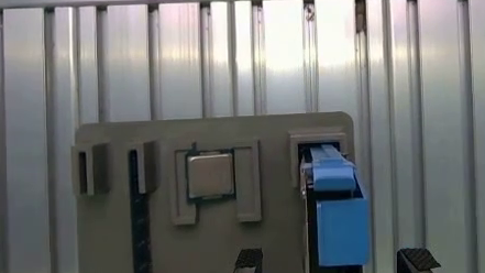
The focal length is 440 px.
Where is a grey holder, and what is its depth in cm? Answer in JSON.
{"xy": [109, 271], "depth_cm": 32.3}
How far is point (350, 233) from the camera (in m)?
0.175
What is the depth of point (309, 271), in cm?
17.8
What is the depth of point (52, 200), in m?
0.333
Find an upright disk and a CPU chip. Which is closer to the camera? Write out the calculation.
Upright disk: at (339, 227), depth ~ 17.5 cm
CPU chip: at (209, 176), depth ~ 31.5 cm
Comparison: 17.5 < 31.5
Closer to the camera: upright disk
